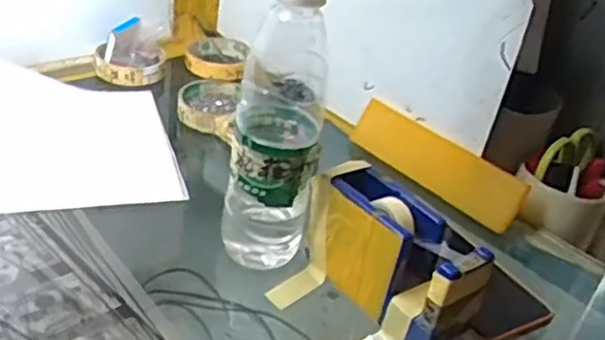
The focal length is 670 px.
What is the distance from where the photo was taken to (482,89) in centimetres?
61.1

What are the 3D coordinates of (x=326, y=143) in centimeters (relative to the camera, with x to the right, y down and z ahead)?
(2.6, -2.9, 75.1)

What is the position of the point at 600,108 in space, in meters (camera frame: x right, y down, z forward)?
(0.278, -0.057, 0.661)

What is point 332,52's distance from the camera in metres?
0.751

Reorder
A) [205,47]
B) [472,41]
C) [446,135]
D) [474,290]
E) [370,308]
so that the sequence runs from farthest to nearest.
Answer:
1. [205,47]
2. [446,135]
3. [472,41]
4. [370,308]
5. [474,290]

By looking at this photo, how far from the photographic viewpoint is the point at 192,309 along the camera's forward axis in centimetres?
69.6

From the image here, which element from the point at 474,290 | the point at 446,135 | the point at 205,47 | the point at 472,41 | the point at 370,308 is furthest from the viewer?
the point at 205,47

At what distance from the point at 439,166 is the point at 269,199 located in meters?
0.241

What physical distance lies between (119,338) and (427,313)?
0.205 m

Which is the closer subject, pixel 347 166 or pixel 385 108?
pixel 347 166

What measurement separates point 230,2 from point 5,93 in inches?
13.34

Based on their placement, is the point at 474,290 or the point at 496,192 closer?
the point at 474,290

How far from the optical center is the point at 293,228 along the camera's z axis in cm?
54.5

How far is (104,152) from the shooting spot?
0.636 metres

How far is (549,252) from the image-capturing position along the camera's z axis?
0.619 m

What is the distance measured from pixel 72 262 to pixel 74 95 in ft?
0.856

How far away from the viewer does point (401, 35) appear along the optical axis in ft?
2.187

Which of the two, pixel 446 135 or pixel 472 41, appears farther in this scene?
pixel 446 135

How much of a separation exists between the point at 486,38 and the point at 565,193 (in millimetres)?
162

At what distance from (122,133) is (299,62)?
10.54 inches

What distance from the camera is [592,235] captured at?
0.704 meters

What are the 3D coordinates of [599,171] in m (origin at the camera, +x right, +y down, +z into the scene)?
(0.278, 0.002, 0.663)

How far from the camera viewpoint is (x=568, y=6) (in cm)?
64.4
